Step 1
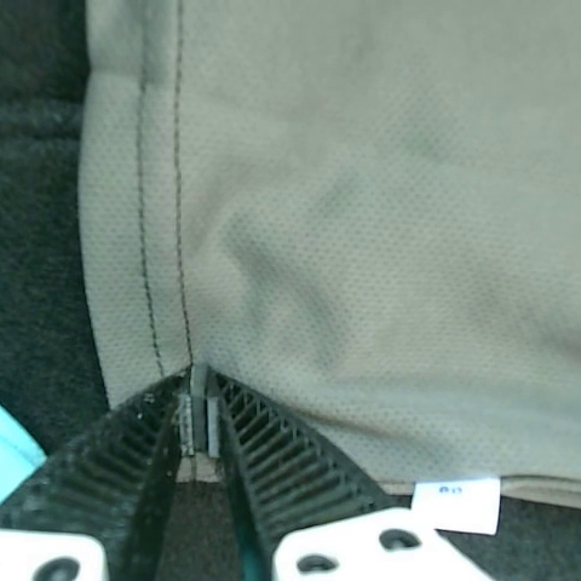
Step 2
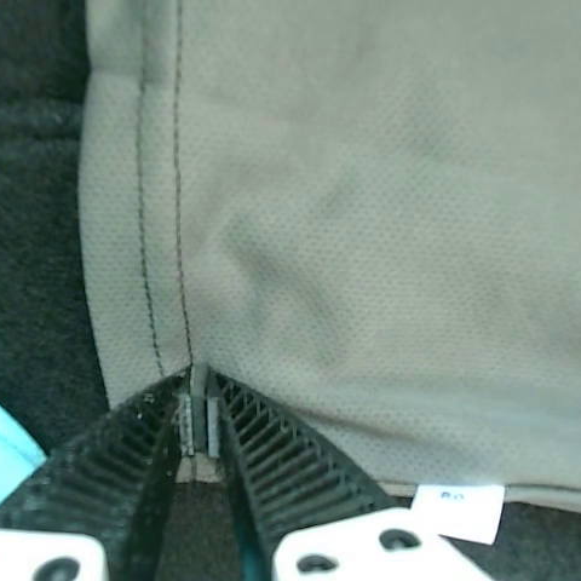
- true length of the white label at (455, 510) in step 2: 2.4 centimeters
